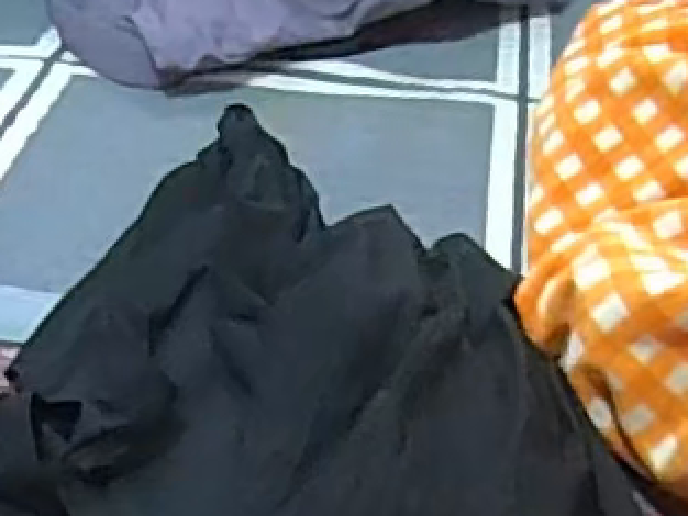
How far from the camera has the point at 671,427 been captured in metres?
0.552

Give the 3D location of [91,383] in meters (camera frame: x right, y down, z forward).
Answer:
(-0.119, 0.059, 0.577)

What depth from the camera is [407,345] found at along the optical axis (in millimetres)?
529

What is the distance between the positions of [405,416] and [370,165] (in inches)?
11.12

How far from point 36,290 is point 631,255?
12.37 inches

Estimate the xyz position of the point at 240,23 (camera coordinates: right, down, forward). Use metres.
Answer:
(-0.070, -0.159, 0.817)

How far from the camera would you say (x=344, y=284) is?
544mm

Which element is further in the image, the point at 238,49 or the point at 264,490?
the point at 238,49

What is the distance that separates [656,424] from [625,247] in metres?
0.080

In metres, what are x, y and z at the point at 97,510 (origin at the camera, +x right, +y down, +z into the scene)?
(-0.108, 0.110, 0.539)

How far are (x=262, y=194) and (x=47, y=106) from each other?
0.240 metres

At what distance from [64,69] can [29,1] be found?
0.326ft

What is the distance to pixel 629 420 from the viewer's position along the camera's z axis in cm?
55.9

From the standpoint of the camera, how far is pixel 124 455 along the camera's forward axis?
1.807ft

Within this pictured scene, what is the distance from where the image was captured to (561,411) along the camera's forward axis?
21.69 inches

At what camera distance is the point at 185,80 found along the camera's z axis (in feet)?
2.743

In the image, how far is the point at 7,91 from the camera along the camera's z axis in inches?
31.92

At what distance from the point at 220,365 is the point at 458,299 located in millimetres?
120

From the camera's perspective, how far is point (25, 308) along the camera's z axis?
65.3 centimetres
